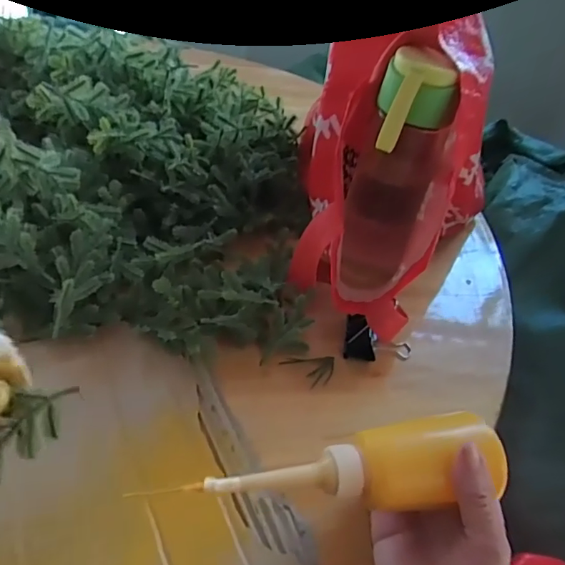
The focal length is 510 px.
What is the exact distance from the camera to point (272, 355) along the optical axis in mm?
447

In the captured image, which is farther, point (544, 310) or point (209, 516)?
point (544, 310)

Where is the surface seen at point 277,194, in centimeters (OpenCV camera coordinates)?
(-0.6, -10.1, 58.5)

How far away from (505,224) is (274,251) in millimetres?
409

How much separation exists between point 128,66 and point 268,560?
1.786 feet

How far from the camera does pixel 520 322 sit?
2.621 feet

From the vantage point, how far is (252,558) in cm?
31.6

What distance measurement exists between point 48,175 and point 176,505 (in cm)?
31.3

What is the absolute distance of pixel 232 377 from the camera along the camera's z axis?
43.7 centimetres

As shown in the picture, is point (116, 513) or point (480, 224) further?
point (480, 224)

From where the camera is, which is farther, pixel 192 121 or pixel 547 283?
pixel 547 283

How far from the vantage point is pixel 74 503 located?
329mm

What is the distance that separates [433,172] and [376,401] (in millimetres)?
207

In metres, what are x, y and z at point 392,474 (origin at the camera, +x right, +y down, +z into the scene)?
(0.061, 0.107, 0.283)

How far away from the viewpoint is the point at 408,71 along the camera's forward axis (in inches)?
15.09

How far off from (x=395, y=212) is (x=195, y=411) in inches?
10.18

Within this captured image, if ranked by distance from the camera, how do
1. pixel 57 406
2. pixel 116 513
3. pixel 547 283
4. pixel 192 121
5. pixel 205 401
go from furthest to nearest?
pixel 547 283 > pixel 192 121 > pixel 205 401 > pixel 116 513 > pixel 57 406

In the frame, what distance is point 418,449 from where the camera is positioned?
0.951 feet

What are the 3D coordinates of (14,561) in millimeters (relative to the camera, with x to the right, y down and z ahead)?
(-158, 164, 300)

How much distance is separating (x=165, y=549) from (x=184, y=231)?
0.935 feet

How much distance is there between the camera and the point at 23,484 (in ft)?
1.086

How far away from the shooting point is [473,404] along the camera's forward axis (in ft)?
1.455

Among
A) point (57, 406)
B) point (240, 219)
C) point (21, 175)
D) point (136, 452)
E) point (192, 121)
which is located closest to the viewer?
point (57, 406)
